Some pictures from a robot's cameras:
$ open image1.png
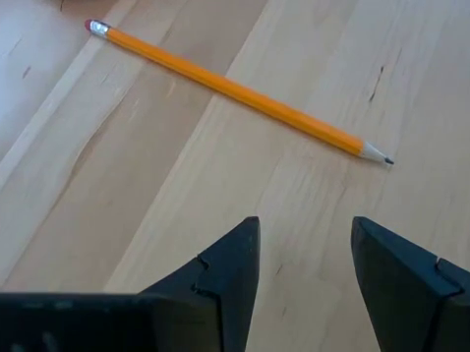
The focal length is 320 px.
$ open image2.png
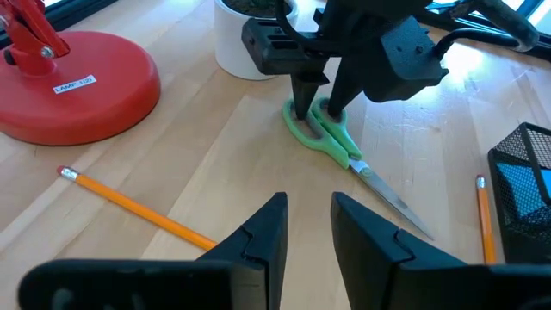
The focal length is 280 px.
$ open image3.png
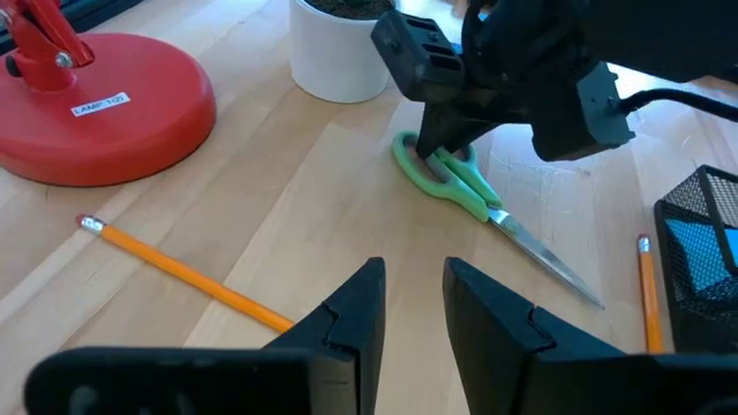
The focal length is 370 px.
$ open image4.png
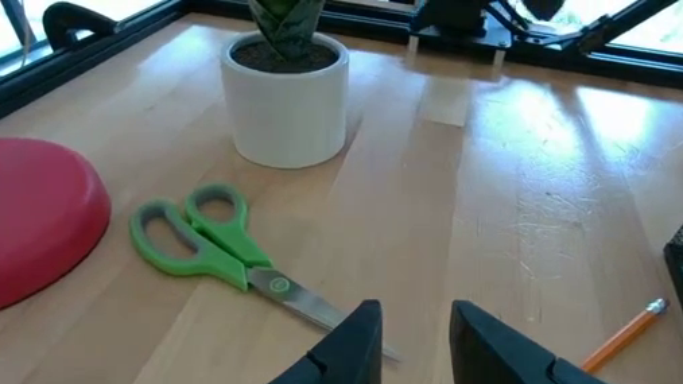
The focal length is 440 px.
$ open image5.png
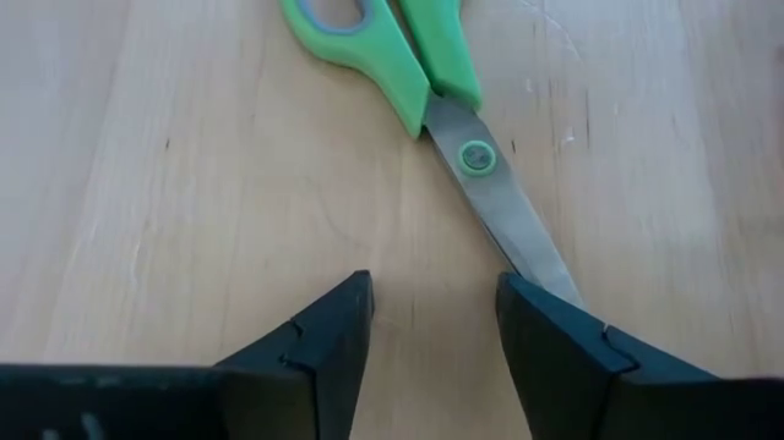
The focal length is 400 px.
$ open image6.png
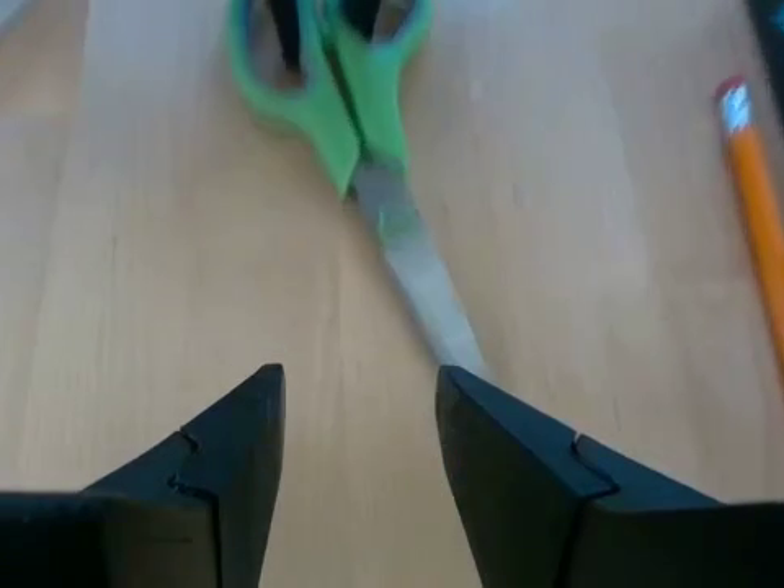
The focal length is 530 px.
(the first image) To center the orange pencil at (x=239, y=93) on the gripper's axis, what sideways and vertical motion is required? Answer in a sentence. In the wrist camera view, aligning the jaws with the orange pencil at (x=239, y=93) takes a move of 1.0 inches left and 1.6 inches up.
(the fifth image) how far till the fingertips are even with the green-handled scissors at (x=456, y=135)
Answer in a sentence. Only counting the approach direction, the green-handled scissors at (x=456, y=135) are forward of the fingertip plane by 0.9 inches.
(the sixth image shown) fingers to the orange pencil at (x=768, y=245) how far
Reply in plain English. Distance from the fingertips to the orange pencil at (x=768, y=245): 5.4 inches.
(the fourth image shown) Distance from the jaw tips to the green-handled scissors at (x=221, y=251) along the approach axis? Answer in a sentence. The axial distance from the jaws to the green-handled scissors at (x=221, y=251) is 5.9 inches.
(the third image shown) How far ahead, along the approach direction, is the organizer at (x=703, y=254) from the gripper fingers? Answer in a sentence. The axial distance from the jaws to the organizer at (x=703, y=254) is 5.3 inches.
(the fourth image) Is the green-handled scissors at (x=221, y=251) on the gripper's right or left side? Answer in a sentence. Aligning the TCP with the green-handled scissors at (x=221, y=251) requires a shift to the left.
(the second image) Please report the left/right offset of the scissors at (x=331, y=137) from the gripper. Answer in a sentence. For the fingers to line up with the scissors at (x=331, y=137), the hand should shift 1.8 inches right.
